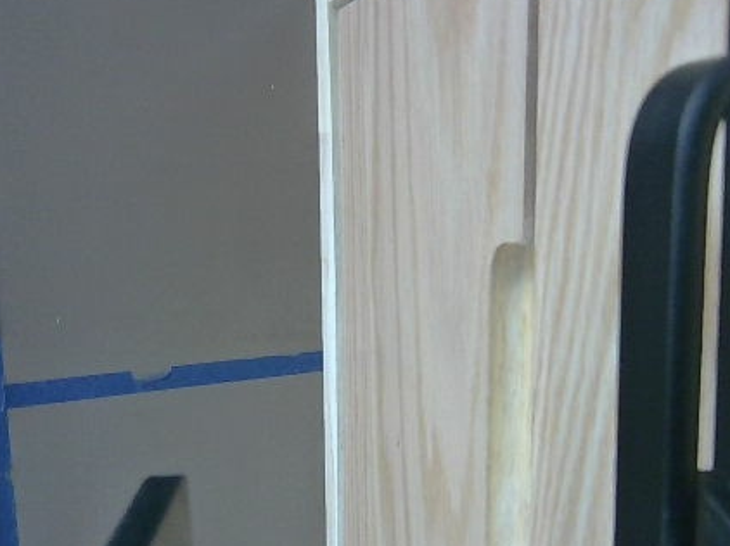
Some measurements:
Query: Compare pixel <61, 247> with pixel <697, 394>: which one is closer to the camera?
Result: Pixel <697, 394>.
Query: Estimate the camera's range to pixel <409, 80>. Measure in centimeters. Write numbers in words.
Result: Twenty-seven centimetres.
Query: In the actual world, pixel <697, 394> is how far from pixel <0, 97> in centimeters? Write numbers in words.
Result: Twenty-seven centimetres.
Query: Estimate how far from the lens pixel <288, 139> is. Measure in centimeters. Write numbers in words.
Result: Thirty-four centimetres.
